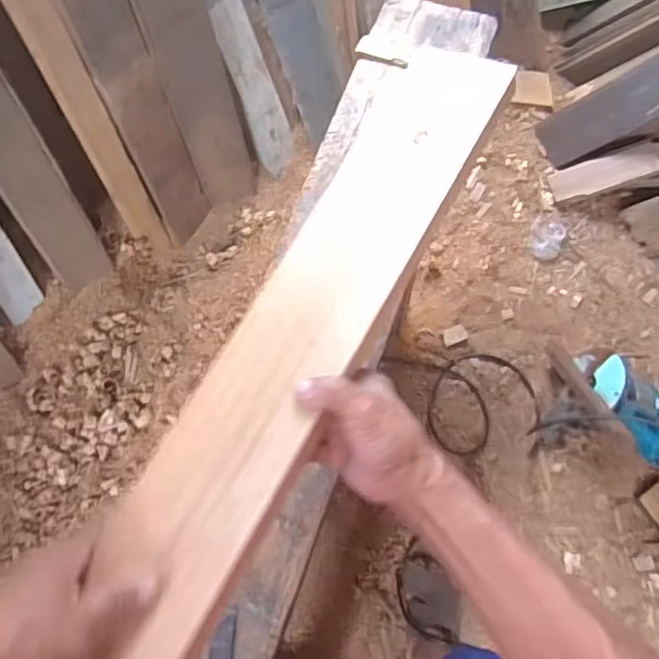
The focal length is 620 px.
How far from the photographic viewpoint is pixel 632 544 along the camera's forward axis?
135.4cm

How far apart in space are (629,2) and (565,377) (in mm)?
920

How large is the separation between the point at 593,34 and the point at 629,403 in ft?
2.965

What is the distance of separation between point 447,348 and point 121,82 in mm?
870

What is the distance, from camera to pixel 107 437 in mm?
1139

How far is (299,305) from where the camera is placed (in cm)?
54.7

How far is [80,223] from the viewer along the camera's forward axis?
3.596ft

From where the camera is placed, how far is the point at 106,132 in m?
1.029

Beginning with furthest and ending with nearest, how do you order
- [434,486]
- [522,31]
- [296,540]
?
[522,31] → [296,540] → [434,486]

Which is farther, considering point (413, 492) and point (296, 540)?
point (296, 540)

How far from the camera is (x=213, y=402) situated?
529 millimetres

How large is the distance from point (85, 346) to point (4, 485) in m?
0.270

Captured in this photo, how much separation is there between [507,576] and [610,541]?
1.026 m

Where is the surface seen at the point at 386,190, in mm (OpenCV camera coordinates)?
(51, -138, 588)

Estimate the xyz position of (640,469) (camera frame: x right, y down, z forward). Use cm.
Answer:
(61.5, 26.2, 136.8)

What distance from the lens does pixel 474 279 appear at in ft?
4.755

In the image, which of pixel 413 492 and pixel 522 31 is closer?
pixel 413 492

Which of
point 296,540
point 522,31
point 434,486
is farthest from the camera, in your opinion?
point 522,31

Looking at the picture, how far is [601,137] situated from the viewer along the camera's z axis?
1391 millimetres

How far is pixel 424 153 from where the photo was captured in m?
0.593

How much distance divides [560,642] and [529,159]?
1258 millimetres

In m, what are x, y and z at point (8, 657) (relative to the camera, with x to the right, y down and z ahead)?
(-0.202, 0.199, 0.406)
